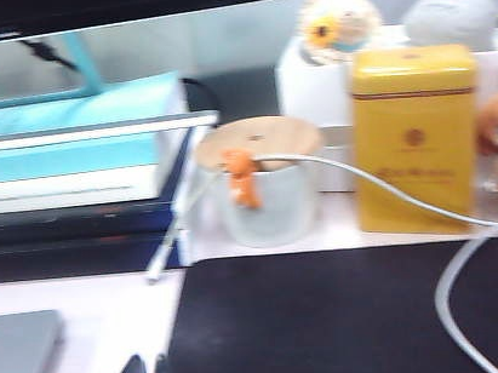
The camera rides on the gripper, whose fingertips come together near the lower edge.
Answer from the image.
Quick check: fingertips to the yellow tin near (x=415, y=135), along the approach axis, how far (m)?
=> approx. 0.285 metres
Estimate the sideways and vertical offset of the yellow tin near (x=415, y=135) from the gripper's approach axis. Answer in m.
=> 0.154 metres right, then 0.116 metres down
